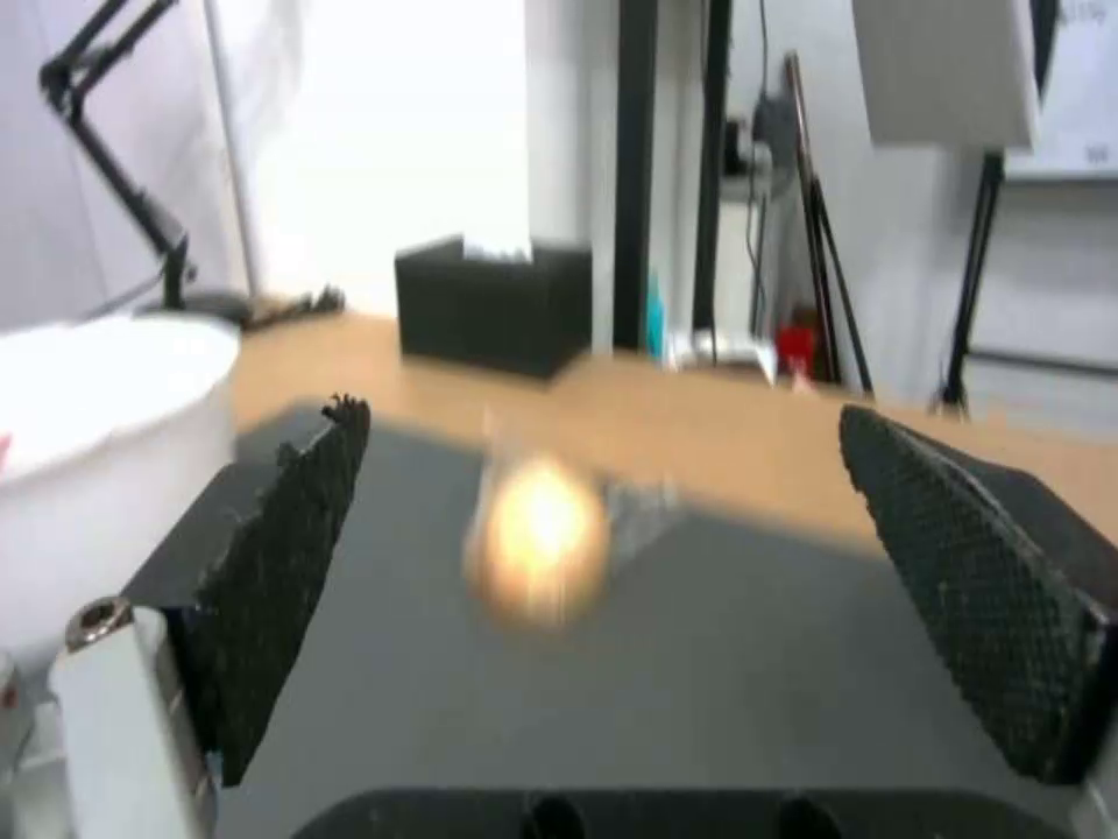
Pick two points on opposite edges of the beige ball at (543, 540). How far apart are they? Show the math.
Physical size ≈ 7.4 cm
Opposite edges: (482, 525), (607, 557)
Size in pixels = √((607 - 482)² + (557 - 525)²) = 129 px
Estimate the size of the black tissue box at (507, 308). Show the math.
Physical size ≈ 22.3 cm
Opposite edges: (397, 300), (590, 315)
Size in pixels = √((590 - 397)² + (315 - 300)²) = 194 px
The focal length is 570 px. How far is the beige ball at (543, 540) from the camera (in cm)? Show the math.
Depth = focal length × physical size / size in pixels = 570 × 7.4 / 129 = 32.7 cm
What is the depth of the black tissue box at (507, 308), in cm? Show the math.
Depth = focal length × physical size / size in pixels = 570 × 22.3 / 194 = 65.5 cm
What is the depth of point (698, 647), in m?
0.31
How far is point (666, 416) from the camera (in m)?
0.55
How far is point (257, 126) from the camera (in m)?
0.87
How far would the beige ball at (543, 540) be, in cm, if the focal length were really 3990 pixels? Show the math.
Depth = focal length × physical size / size in pixels = 3990 × 7.4 / 129 = 228.9 cm
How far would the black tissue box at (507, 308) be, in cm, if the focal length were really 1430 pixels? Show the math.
Depth = focal length × physical size / size in pixels = 1430 × 22.3 / 194 = 164.4 cm
